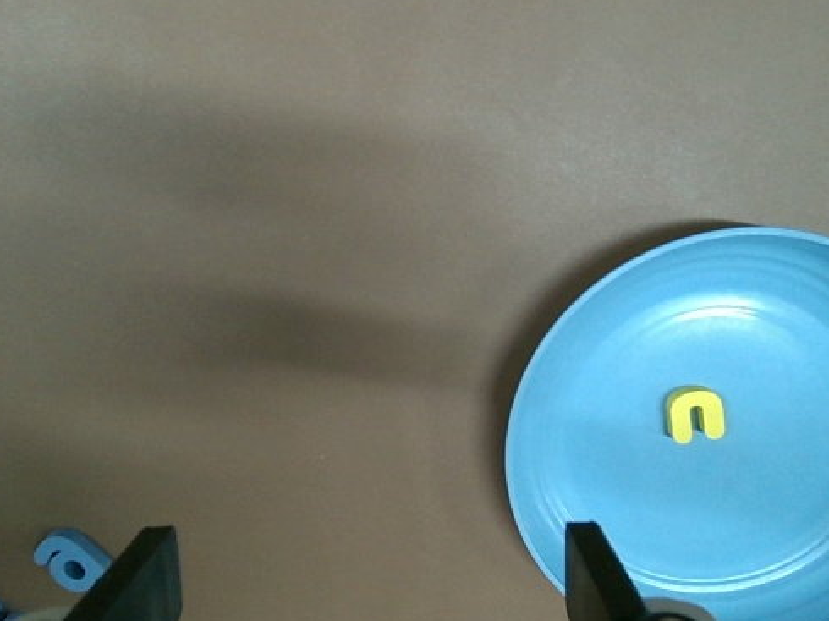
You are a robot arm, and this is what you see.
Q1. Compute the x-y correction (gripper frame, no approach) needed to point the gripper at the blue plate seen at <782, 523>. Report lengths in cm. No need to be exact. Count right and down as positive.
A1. [+18, +6]

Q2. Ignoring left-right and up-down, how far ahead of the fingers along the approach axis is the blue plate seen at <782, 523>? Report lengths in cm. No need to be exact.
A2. 13

